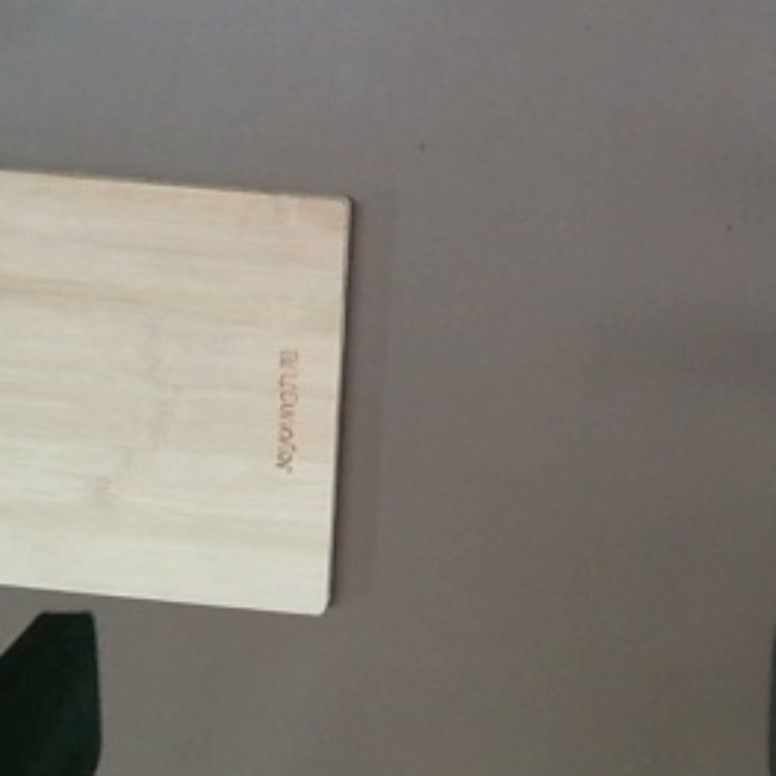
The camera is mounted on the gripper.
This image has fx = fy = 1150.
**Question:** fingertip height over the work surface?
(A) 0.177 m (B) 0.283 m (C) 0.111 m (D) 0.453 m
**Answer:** D

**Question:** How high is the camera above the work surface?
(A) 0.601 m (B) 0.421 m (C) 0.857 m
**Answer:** A

